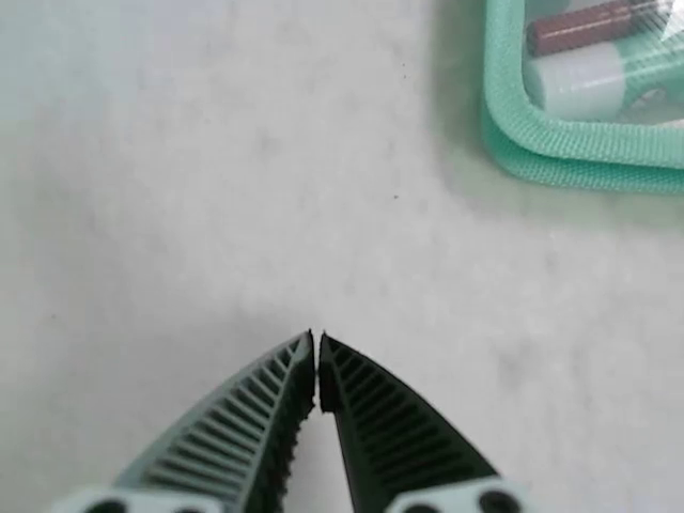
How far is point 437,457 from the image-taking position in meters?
0.089

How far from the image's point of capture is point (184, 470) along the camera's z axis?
8.6 cm

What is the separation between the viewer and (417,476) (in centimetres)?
8.6
